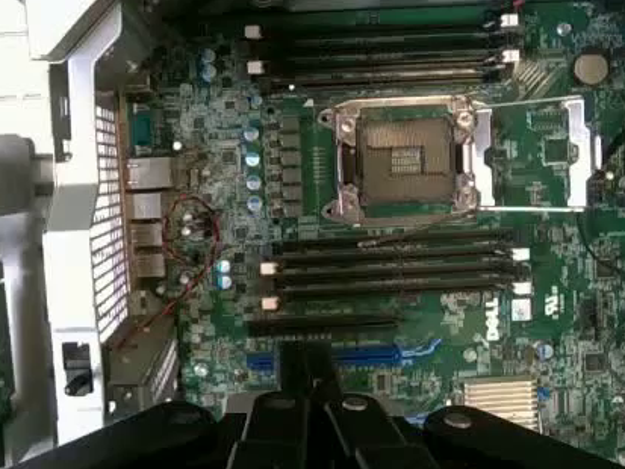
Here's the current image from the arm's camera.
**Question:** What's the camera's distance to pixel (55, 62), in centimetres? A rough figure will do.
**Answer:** Roughly 21 cm.

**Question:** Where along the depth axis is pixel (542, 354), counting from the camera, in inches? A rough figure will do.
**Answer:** Roughly 15 in.

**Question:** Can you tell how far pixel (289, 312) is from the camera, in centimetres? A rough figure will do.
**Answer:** Roughly 37 cm.

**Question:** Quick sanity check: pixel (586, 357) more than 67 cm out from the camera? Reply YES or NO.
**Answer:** NO.

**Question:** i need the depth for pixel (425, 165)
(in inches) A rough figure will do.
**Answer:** Roughly 14 in.

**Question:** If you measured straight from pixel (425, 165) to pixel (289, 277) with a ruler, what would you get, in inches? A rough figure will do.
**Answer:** Roughly 4 in.

